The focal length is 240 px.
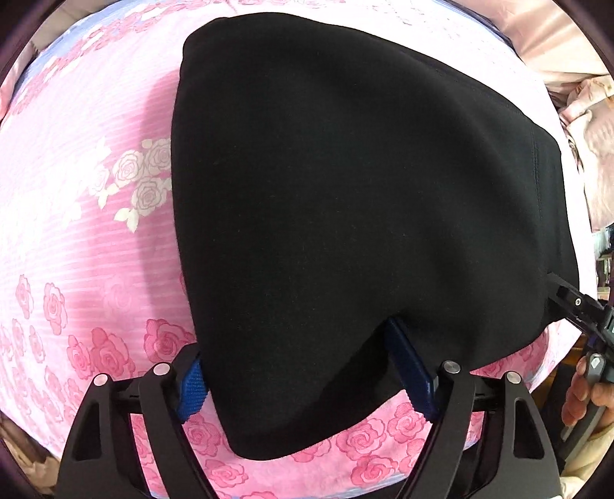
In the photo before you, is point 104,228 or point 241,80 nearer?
point 241,80

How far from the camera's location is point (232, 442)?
10.0 cm

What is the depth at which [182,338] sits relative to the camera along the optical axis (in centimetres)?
12.6

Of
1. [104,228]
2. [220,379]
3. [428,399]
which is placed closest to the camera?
[428,399]

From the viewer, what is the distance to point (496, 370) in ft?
0.511

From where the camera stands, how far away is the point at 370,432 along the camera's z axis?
0.133 m

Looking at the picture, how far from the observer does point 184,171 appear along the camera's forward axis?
99 mm

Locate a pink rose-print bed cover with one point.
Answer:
(96, 269)

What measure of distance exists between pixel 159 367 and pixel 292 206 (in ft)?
0.285

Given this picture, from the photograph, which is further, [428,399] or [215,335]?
[215,335]

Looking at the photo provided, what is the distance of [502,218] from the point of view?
4.94 inches

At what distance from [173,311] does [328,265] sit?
0.099m

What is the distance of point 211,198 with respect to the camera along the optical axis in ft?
0.318

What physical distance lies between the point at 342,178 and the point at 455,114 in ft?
0.355

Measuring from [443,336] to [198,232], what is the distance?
141mm

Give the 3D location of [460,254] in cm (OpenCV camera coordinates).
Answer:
(8.7, -0.2, 11.6)

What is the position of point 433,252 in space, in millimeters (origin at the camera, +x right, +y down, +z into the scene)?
(67, -3, 114)

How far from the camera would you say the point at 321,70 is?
0.349 ft
